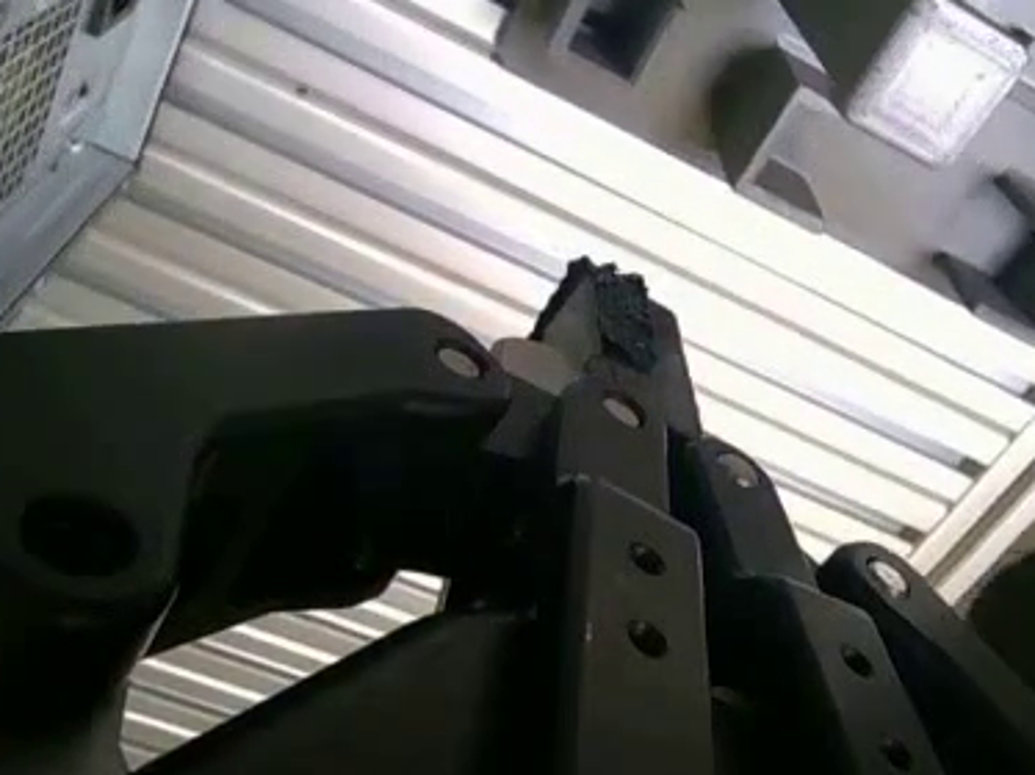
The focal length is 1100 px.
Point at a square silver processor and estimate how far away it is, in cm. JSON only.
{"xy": [945, 73], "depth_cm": 21.1}
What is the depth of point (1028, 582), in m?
1.546
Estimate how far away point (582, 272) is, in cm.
15.8
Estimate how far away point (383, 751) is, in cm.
7.1
